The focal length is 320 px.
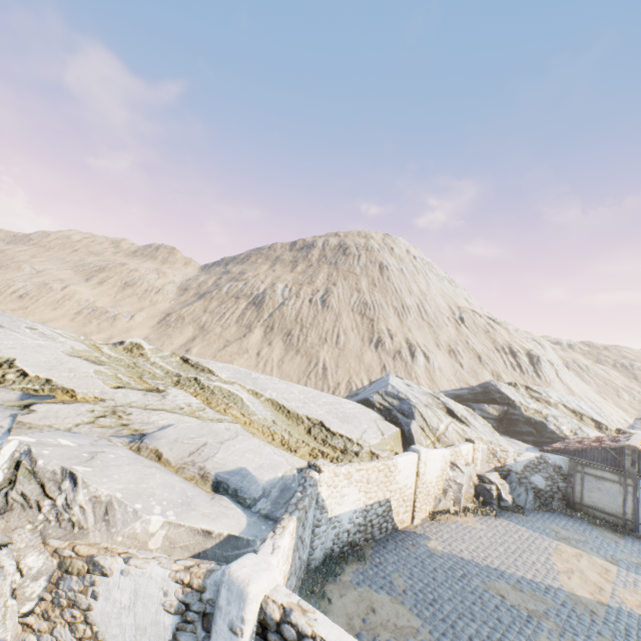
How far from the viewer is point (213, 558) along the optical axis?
6773mm

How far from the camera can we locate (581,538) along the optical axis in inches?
606

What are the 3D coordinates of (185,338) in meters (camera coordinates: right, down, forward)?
(-23.51, 3.06, 55.94)

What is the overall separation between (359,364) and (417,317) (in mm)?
21040

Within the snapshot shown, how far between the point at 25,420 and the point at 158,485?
17.5ft

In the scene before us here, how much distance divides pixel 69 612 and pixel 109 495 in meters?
1.68

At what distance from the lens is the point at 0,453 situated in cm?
584

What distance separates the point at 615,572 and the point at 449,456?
7.07m

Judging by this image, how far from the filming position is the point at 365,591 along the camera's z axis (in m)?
9.62

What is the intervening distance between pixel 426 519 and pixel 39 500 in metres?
15.0

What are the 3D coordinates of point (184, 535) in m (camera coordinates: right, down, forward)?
(-2.71, 4.28, 6.39)

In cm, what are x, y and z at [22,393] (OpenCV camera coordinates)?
(-982, 239, 1056)

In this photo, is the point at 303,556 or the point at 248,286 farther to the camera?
the point at 248,286

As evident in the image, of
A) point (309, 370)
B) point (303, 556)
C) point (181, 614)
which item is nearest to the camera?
point (181, 614)

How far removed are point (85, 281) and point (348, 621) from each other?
88444 millimetres

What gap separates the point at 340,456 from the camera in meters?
15.3

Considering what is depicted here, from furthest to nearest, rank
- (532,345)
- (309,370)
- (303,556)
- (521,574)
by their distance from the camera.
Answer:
(532,345), (309,370), (521,574), (303,556)

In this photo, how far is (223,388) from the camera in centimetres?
1527

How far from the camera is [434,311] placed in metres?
69.2

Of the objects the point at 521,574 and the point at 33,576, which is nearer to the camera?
the point at 33,576

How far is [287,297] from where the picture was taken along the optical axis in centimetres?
6662

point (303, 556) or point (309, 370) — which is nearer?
point (303, 556)

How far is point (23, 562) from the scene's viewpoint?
5230 millimetres
